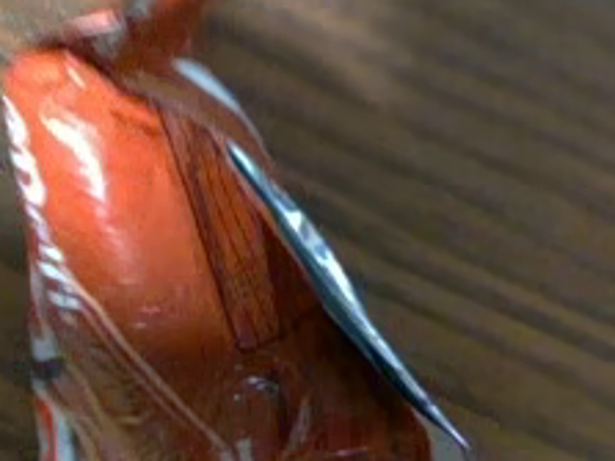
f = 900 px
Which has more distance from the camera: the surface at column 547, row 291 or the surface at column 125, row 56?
The surface at column 547, row 291.

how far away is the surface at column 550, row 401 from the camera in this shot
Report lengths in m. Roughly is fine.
The camera is 0.13 meters from the surface at column 550, row 401.

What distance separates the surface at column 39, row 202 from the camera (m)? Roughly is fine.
Estimated at 0.09 meters.

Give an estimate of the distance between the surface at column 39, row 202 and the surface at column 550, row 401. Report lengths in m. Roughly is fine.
About 0.08 meters apart.

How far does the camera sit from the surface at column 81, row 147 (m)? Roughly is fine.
0.09 meters.

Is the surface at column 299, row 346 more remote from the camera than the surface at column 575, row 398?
No.

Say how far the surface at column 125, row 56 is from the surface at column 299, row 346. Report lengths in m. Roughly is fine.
Looks like 0.04 meters.

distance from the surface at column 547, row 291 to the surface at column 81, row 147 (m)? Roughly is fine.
Just about 0.08 meters.

